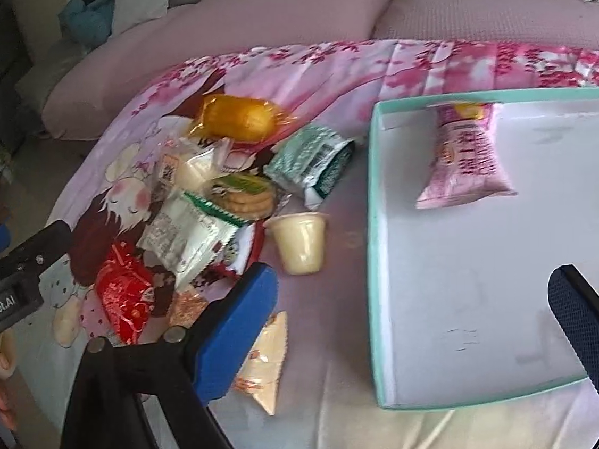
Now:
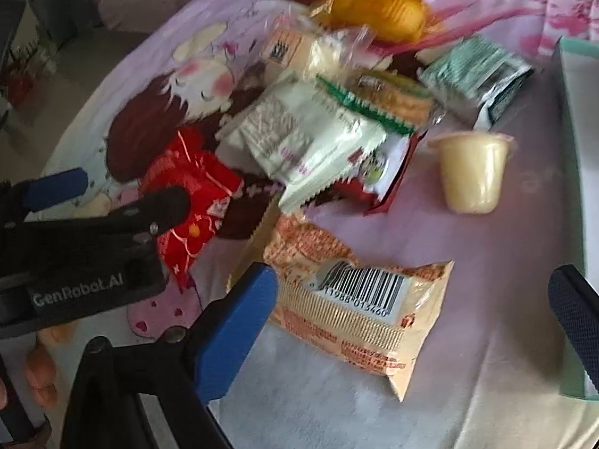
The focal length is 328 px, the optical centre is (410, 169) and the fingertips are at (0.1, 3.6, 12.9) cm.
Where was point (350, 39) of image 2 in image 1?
[217, 151]
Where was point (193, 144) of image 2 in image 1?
[125, 252]
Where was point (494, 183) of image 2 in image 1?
[314, 249]
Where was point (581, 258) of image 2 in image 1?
[368, 303]
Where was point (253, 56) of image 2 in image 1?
[156, 174]
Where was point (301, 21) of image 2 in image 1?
[183, 141]
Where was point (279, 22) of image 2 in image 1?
[165, 146]
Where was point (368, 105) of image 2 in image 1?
[219, 208]
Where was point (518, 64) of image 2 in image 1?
[336, 141]
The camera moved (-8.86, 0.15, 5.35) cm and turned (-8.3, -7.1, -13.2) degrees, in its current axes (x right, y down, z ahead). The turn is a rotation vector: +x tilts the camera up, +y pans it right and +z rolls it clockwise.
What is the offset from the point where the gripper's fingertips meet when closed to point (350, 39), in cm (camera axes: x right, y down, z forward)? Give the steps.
Same point in image 1: (217, 151)
Lens distortion: too large to triangulate
Depth by eye ≈ 21.5 cm
Right of the camera ≈ -4.2 cm
Down from the camera ≈ -9.1 cm
Offset = (right, down, depth) - fingertips = (-4.2, -9.1, 21.5) - (0.1, 3.6, 12.9) = (-4.3, -12.7, 8.6) cm
Would the fingertips close on that exact spot? no
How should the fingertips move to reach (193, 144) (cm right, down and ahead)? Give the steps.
Same point in image 1: (125, 252)
Lens distortion: too large to triangulate
Depth by eye ≈ 16.6 cm
Right of the camera ≈ -13.0 cm
Down from the camera ≈ -1.5 cm
Offset = (right, down, depth) - fingertips = (-13.0, -1.5, 16.6) - (0.1, 3.6, 12.9) = (-13.1, -5.1, 3.7) cm
Would the fingertips close on that exact spot? no
